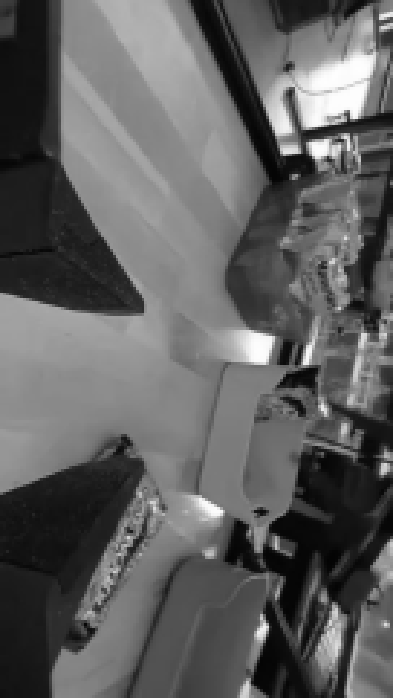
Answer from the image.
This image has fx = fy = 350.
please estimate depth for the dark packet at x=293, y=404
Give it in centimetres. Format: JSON {"answer_cm": 44.6}
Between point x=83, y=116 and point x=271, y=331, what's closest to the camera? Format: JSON {"answer": "point x=83, y=116"}
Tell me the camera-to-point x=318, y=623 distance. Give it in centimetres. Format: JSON {"answer_cm": 83.8}
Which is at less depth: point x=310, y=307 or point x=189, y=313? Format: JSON {"answer": "point x=189, y=313"}
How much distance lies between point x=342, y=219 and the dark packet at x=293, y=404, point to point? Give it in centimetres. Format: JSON {"answer_cm": 22.7}
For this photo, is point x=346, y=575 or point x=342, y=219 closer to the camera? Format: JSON {"answer": "point x=346, y=575"}
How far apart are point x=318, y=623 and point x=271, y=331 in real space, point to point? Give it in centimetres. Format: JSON {"answer_cm": 79.2}
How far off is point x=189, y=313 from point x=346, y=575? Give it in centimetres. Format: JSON {"answer_cm": 27.4}
